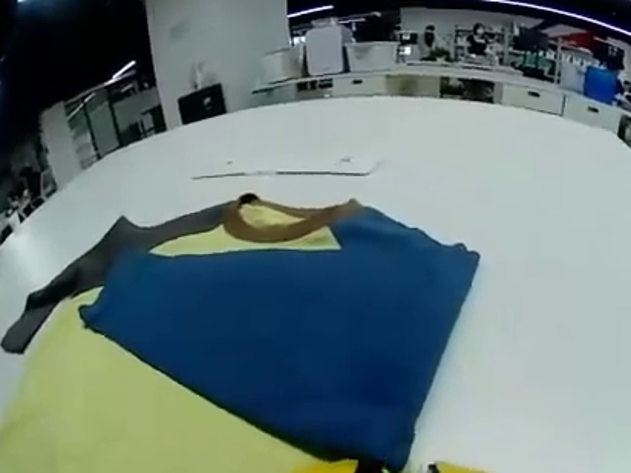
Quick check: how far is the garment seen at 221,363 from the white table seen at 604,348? 22.1 centimetres
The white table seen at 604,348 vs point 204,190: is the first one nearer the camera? Yep
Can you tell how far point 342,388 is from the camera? 13.4 centimetres
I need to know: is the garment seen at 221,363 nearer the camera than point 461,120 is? Yep
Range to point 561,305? 15.6 centimetres
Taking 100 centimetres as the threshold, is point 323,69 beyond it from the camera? Yep
